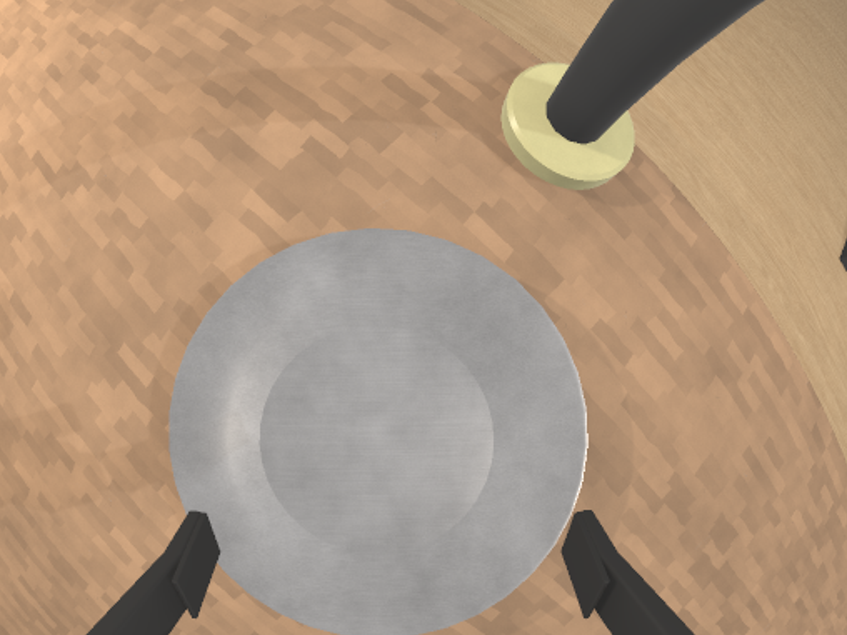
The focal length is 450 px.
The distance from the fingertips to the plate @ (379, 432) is 5 inches.
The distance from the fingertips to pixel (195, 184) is 10 inches.
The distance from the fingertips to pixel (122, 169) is 12 inches.
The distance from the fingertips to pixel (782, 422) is 13 inches.
